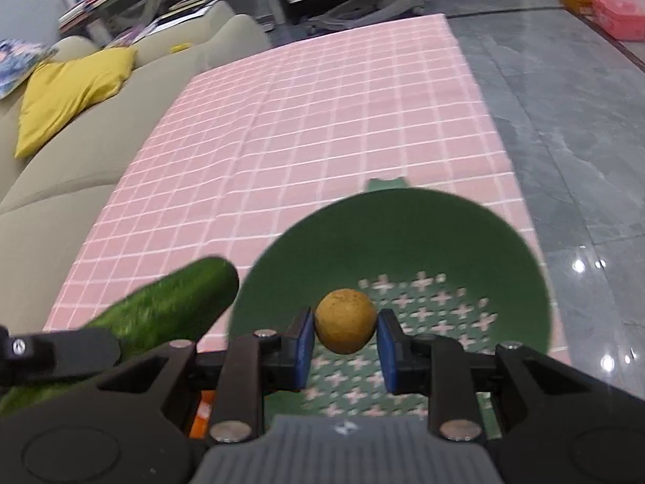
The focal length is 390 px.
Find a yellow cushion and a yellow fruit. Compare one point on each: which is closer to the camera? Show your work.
Yellow cushion: at (60, 91), depth ≈ 96.7 cm
Yellow fruit: at (345, 315), depth ≈ 13.3 cm
Comparison: 13.3 < 96.7
Closer to the camera: yellow fruit
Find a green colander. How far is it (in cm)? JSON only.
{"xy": [432, 256], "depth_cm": 30.2}
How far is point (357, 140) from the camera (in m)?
0.481
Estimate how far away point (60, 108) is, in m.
0.942
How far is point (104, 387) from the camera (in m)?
0.066
